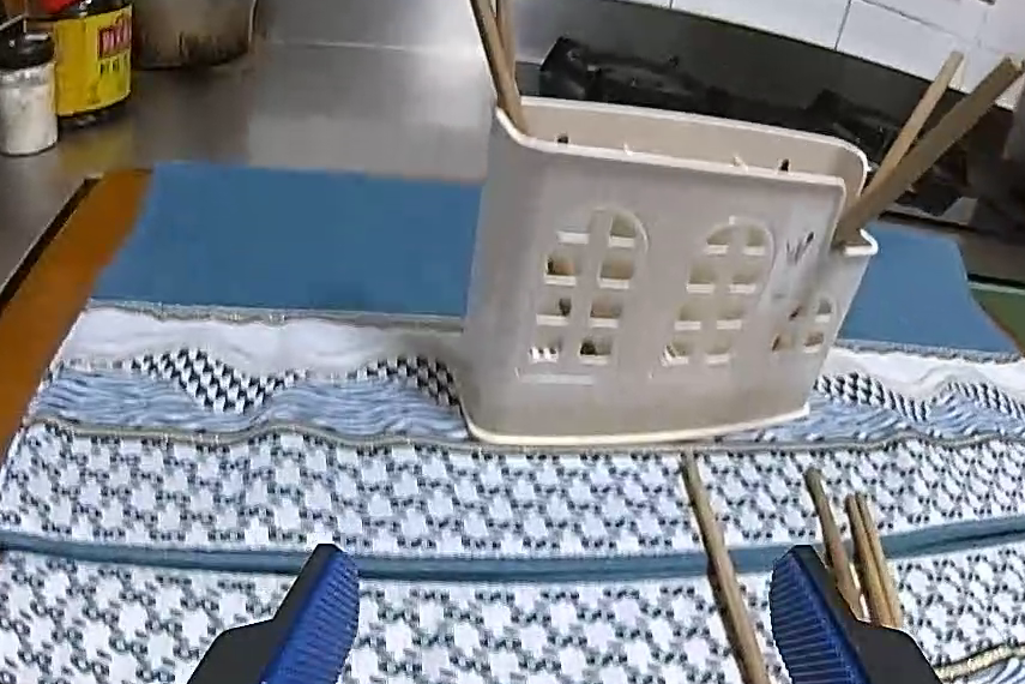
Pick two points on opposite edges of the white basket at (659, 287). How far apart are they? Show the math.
True span ≈ 15.8 cm
Opposite edges: (648, 441), (693, 115)
Span in the image = √((693 − 648)² + (441 − 115)²) = 329 px
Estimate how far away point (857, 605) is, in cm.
29.4
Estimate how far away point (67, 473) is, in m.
0.263
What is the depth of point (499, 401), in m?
0.328
